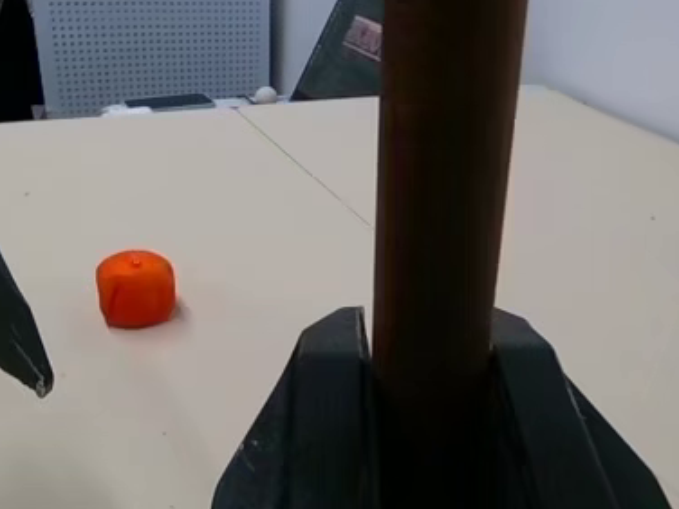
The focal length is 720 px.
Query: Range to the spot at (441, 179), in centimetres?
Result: 6.6cm.
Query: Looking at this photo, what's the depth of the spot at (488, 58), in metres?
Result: 0.064m.
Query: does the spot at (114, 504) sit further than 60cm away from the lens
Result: No.
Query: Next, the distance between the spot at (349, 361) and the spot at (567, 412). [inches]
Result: 0.9in.
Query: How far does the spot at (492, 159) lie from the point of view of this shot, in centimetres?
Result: 6.7cm.
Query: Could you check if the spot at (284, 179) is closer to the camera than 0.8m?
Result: Yes.
